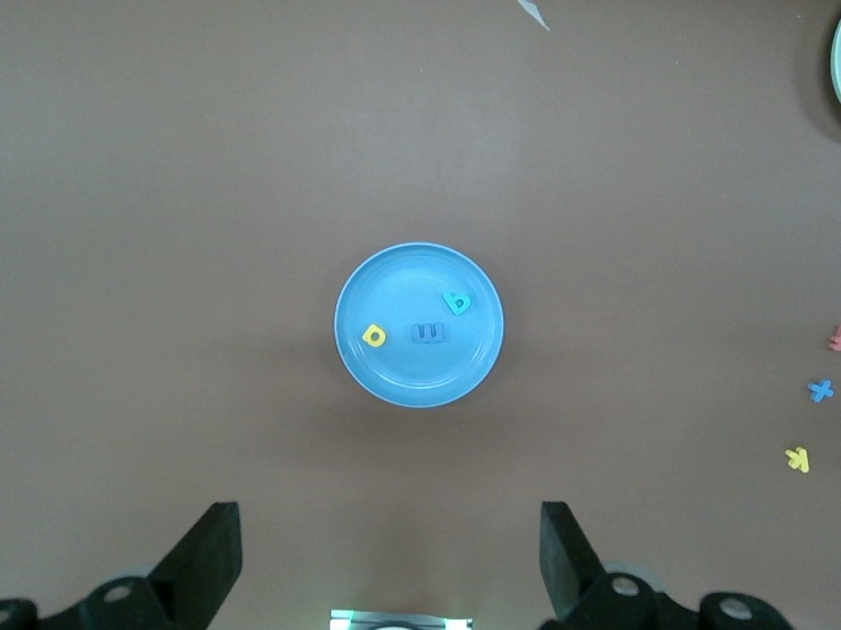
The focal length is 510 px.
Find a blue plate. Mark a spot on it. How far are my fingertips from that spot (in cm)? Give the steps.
Where the fingertips would meet: at (392, 513), depth ≈ 16.4 cm
Blue plate: at (396, 381), depth ≈ 62.7 cm
Ahead = object depth - fingertip depth = 62.7 - 16.4 = 46.3 cm
Right of the fingertips ≈ -2.5 cm
Down from the fingertips ≈ 1.2 cm
Total distance = √(ahead² + right² + down²) = √(46.3² + (-2.5)² + 1.2²) = 46.4 cm
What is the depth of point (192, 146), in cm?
58.8
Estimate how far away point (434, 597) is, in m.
0.693
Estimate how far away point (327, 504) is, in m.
0.669
